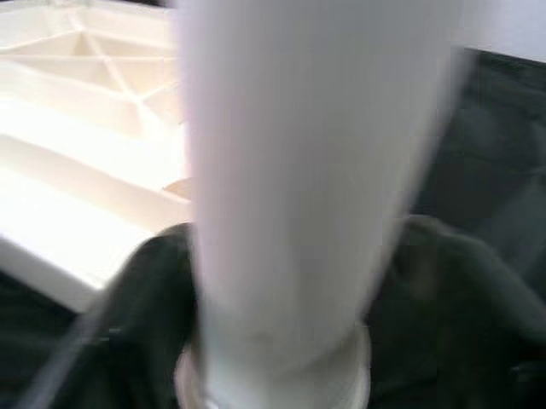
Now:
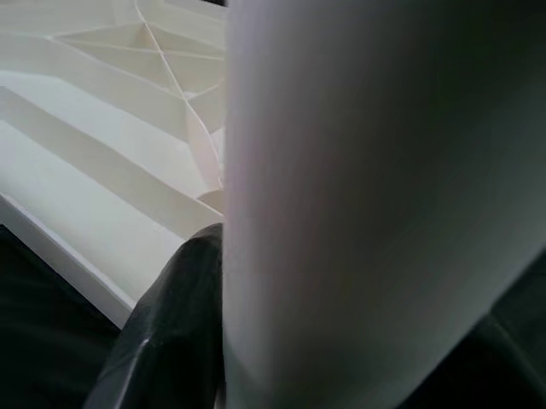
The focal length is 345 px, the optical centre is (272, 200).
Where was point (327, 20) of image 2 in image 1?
out of view
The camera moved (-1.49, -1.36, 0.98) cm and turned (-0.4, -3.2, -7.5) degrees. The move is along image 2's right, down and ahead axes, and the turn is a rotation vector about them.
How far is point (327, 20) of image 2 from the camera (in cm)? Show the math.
Match in image 1: out of view, so can't triangulate
Depth by eye: about 4.2 cm
